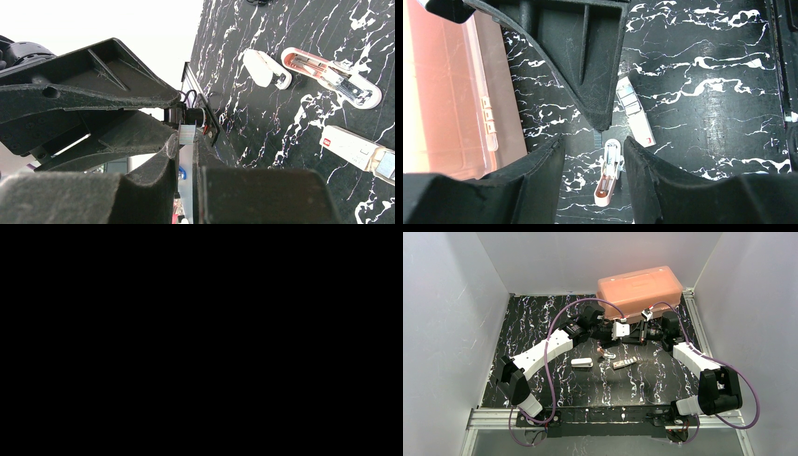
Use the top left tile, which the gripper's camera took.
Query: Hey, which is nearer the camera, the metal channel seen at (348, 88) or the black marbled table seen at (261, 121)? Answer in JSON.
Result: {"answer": "metal channel"}
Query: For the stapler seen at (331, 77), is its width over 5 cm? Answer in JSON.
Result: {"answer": false}
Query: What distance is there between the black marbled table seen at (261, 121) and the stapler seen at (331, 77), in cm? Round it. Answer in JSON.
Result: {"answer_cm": 17}
